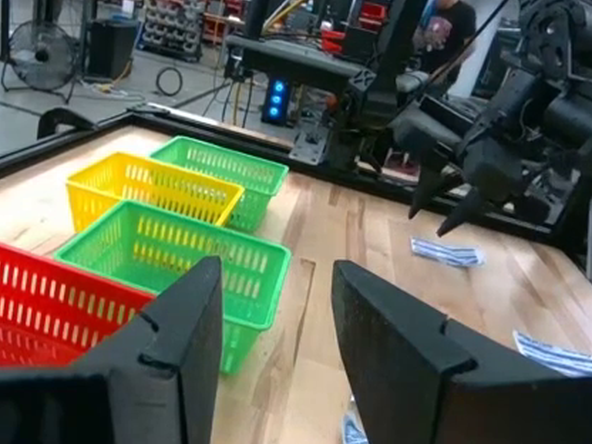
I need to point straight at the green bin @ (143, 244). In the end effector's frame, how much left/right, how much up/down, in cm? Left: 10.0 cm / down: 12.9 cm.
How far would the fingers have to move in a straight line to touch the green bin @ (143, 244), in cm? About 33.0 cm.
